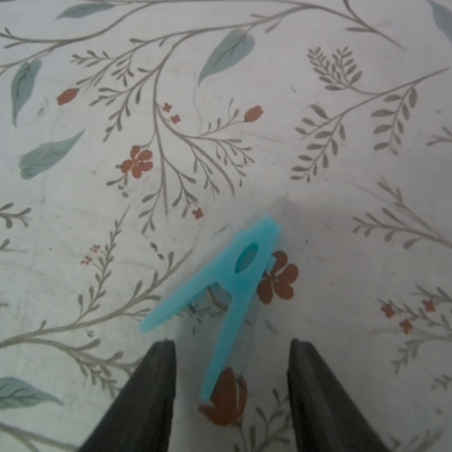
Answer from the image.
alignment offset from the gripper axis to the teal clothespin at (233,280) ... 0.0 cm to the right / 1.9 cm up.
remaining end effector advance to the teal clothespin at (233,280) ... 1.4 cm.
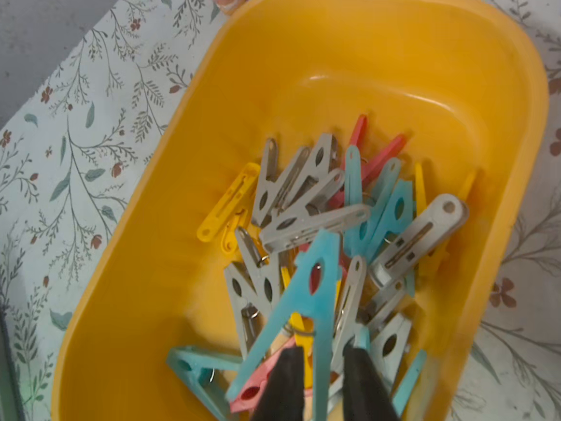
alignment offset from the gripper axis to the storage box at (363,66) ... 2.4 cm to the right / 5.9 cm up.
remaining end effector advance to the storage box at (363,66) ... 14.9 cm.
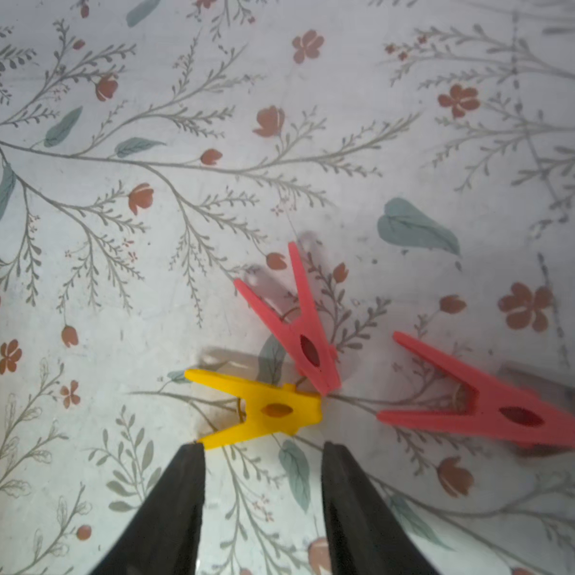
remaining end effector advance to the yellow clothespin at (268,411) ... 2.5 cm.
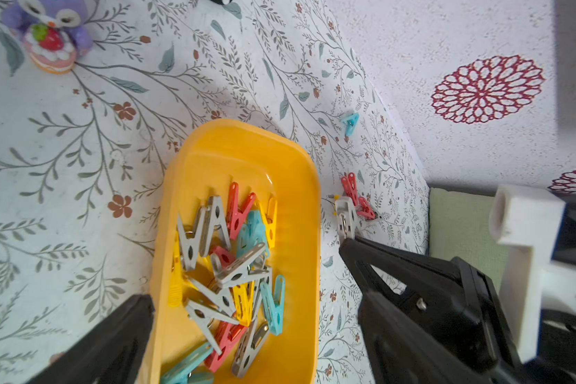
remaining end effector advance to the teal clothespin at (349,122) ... 37.7 cm.
